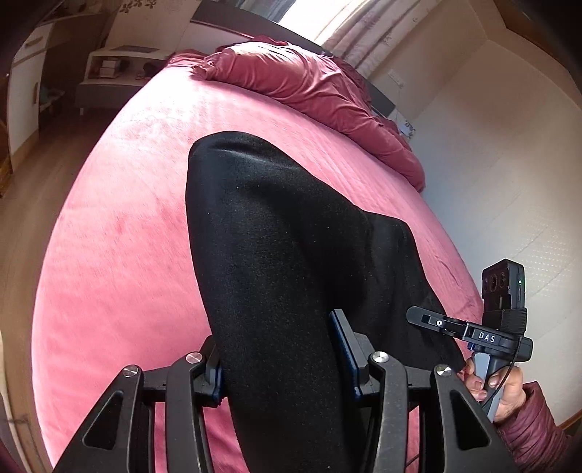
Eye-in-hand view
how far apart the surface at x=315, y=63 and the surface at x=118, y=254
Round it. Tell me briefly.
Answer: It comes to 117 cm.
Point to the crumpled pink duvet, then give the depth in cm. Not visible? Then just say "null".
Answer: x=309, y=84, 78 cm
